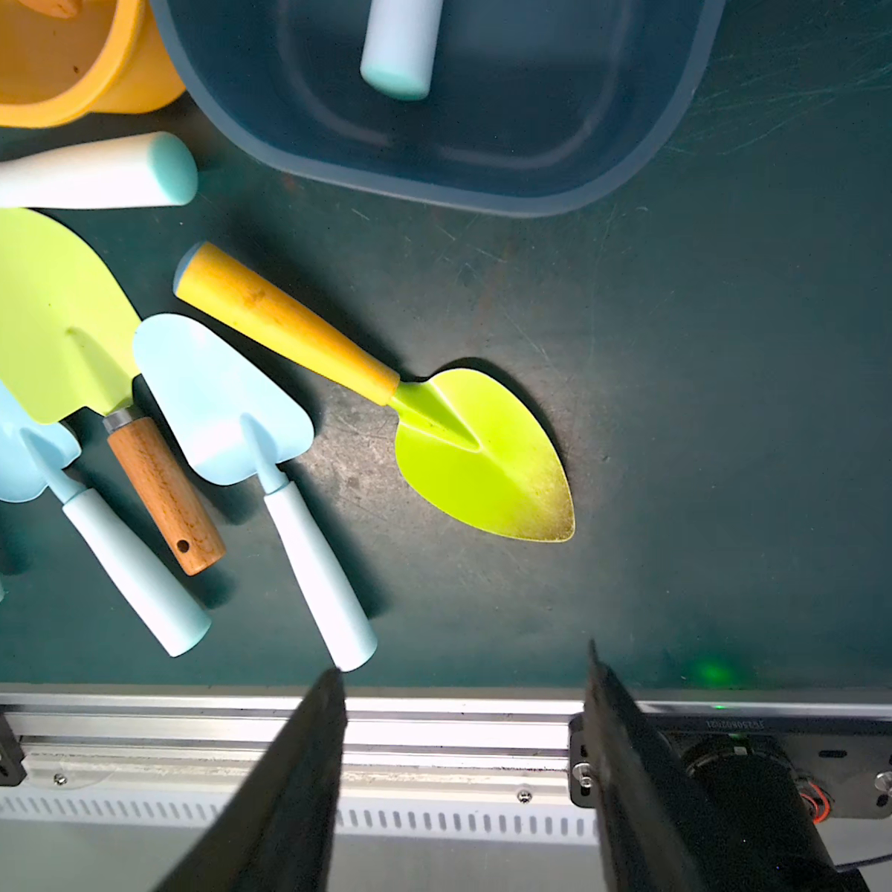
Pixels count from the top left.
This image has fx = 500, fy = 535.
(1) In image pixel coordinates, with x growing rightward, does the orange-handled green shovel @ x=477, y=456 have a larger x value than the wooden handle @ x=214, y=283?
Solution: yes
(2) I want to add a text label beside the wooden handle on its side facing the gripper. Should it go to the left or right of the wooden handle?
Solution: right
